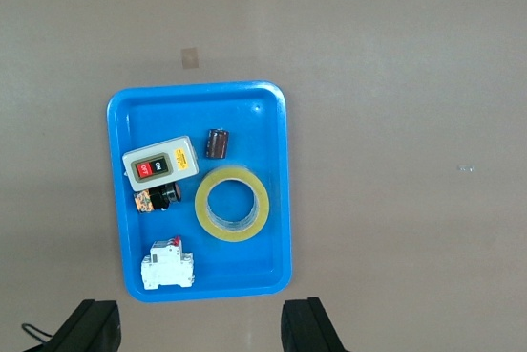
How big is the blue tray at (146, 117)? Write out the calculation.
Physical size ≈ 33.0 cm
Edge pixels: (195, 85), (208, 297)
Size in the image = sqrt((208 - 195)^2 + (297 - 85)^2) = 212 px
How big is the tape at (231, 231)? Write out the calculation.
Physical size ≈ 11.4 cm
Edge pixels: (231, 165), (231, 241)
Size in the image = 241 - 165 = 76 px
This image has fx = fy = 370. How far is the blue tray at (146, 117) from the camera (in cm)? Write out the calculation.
Distance from the camera = focal length * physical size / size in the image = 370 * 33.0 / 212 = 57.6 cm
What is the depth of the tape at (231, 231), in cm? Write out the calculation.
Distance from the camera = focal length * physical size / size in the image = 370 * 11.4 / 76 = 55.5 cm
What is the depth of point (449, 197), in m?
0.607
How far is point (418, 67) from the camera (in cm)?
57.0
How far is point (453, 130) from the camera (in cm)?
58.8
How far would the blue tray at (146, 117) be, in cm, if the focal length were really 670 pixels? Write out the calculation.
Distance from the camera = focal length * physical size / size in the image = 670 * 33.0 / 212 = 104.3 cm
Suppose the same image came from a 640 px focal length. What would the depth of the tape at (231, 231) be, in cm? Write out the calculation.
Distance from the camera = focal length * physical size / size in the image = 640 * 11.4 / 76 = 96.0 cm
